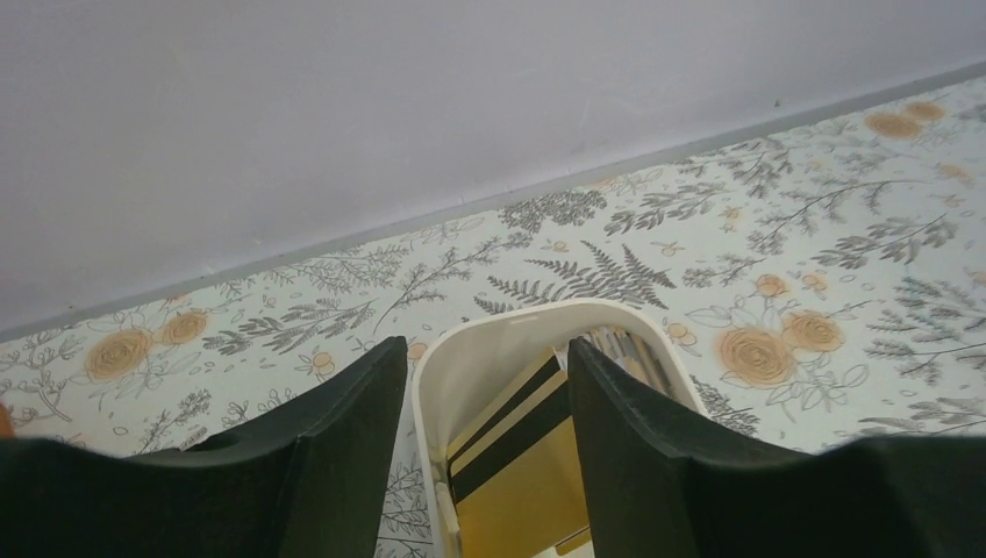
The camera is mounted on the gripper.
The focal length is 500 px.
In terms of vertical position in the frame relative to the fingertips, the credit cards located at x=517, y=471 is further down.
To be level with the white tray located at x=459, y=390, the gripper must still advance 3.1 centimetres.
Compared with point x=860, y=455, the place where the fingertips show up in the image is higher.
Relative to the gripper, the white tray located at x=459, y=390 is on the left.
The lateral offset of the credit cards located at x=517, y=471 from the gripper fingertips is 1.1 centimetres to the right.
